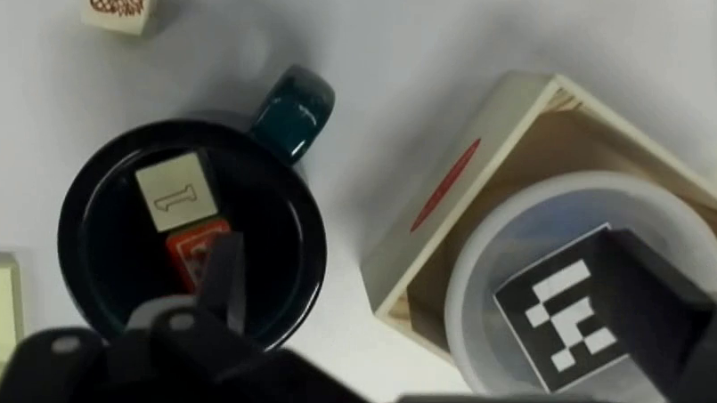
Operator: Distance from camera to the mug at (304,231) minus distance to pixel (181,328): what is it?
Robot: 14.9 cm
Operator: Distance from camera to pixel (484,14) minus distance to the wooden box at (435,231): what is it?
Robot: 4.3 cm
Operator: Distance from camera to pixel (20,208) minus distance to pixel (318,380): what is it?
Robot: 23.3 cm
